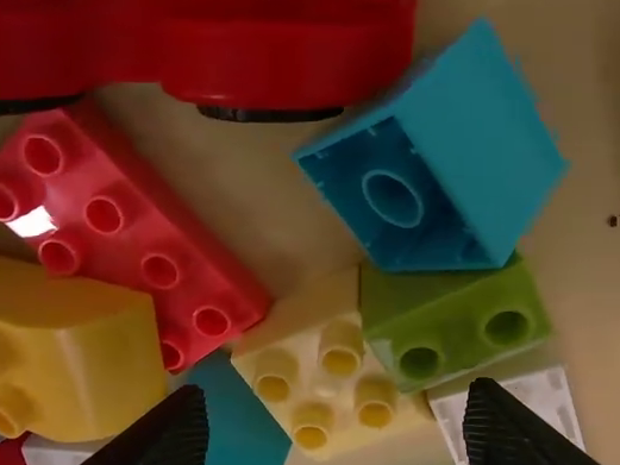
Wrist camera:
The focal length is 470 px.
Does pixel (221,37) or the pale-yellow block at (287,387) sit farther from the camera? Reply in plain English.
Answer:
Of the two, pixel (221,37) and the pale-yellow block at (287,387), the farther is the pale-yellow block at (287,387).
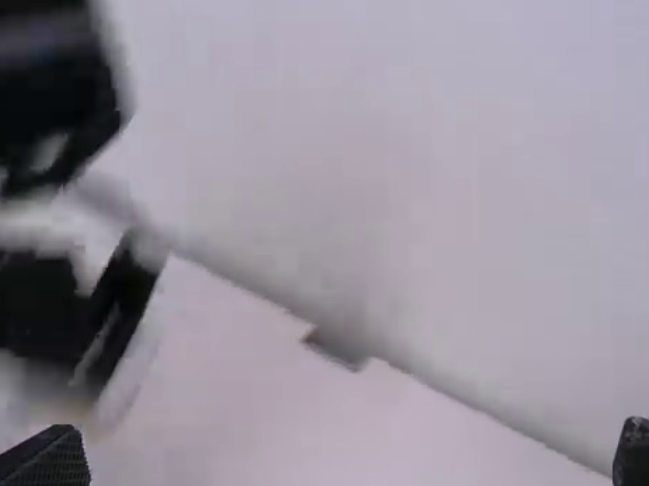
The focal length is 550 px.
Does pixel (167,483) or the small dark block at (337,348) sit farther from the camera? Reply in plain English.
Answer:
Of the two, pixel (167,483) and the small dark block at (337,348), the farther is the small dark block at (337,348).
